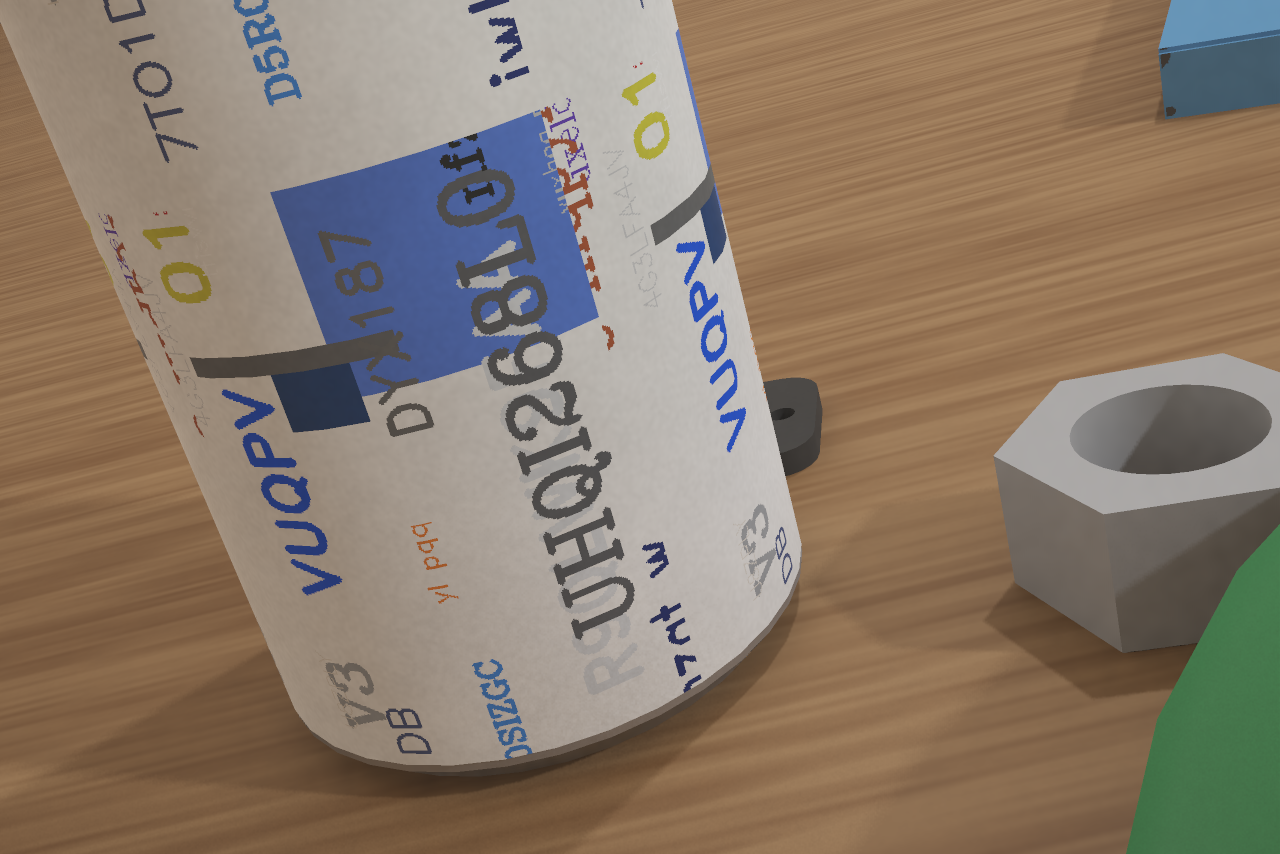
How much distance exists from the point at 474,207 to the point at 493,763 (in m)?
0.06

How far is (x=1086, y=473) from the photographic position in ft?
0.49

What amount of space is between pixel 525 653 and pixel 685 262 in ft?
0.14

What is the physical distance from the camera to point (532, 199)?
130 mm

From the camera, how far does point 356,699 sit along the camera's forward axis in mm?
153

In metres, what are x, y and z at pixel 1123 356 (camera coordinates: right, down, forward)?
(0.071, -0.010, 0.210)

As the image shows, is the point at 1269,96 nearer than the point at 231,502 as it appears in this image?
No

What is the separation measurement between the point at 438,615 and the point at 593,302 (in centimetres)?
3.5

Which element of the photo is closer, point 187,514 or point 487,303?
point 487,303

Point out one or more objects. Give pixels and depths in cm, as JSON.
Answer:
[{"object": "nut", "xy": [1143, 527], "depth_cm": 14.1}]

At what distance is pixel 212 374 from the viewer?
0.452ft

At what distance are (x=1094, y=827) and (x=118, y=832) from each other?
0.355 feet

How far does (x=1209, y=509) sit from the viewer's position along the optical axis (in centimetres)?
14.0

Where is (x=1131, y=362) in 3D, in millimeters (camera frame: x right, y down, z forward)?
(71, -9, 208)

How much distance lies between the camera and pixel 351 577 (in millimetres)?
143

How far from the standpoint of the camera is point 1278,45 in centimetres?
29.2

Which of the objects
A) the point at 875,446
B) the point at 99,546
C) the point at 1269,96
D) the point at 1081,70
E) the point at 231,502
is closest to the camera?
the point at 231,502

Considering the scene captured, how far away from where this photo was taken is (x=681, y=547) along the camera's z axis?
0.15m
